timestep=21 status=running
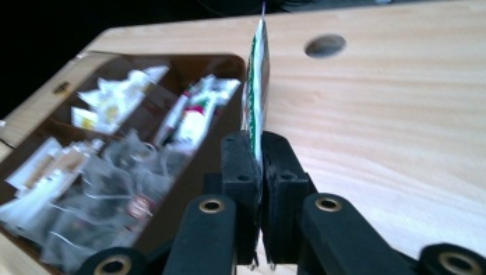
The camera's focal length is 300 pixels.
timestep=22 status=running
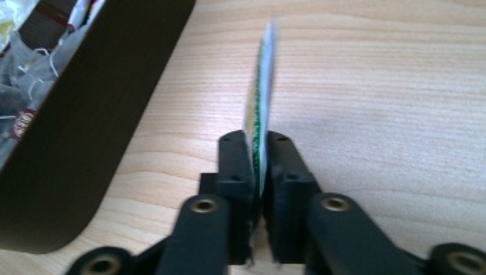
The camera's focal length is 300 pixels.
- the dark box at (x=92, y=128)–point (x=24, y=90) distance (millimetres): 58
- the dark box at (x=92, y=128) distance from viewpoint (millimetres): 177
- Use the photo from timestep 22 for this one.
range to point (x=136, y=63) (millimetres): 200
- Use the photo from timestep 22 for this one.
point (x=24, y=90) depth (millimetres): 187
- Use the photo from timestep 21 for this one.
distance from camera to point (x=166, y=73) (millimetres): 372
